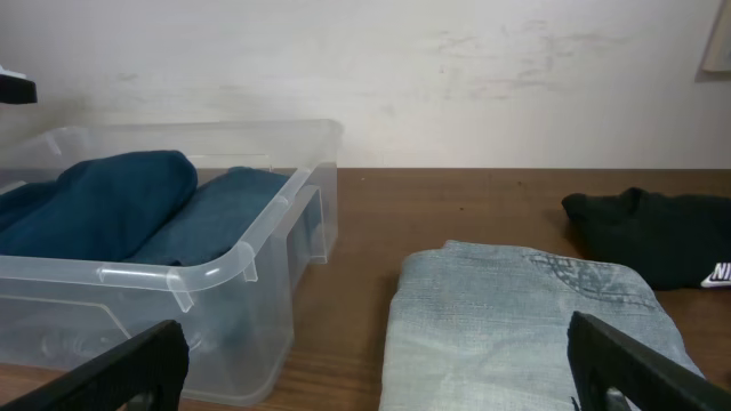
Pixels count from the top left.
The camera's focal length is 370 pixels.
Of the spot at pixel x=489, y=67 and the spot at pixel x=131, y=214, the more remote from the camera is the spot at pixel x=489, y=67.
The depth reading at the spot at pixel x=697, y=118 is twenty-one inches.
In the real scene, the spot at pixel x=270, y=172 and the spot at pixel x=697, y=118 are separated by twenty-three inches, point to point.
